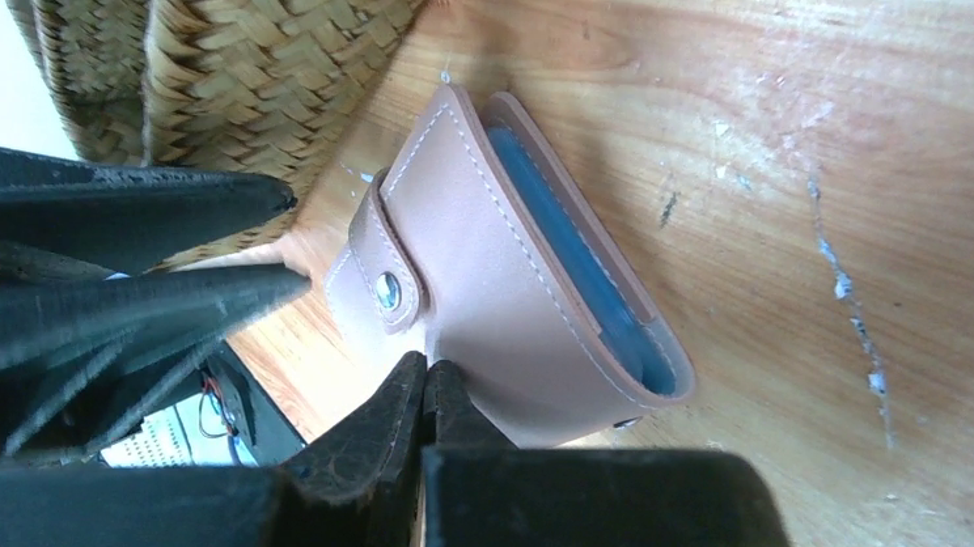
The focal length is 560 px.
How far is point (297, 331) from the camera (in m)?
0.290
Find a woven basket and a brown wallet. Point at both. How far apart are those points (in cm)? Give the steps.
Woven basket: pixel (208, 77), depth ≈ 12.3 cm
Brown wallet: pixel (482, 278), depth ≈ 11.8 cm
Gap across the image ≈ 7.5 cm
Depth gap = 12.3 - 11.8 = 0.5 cm
Distance = sqrt(gap across the image^2 + depth gap^2) = sqrt(7.5^2 + 0.5^2) = 7.5 cm
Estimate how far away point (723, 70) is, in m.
0.087
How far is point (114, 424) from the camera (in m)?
0.152
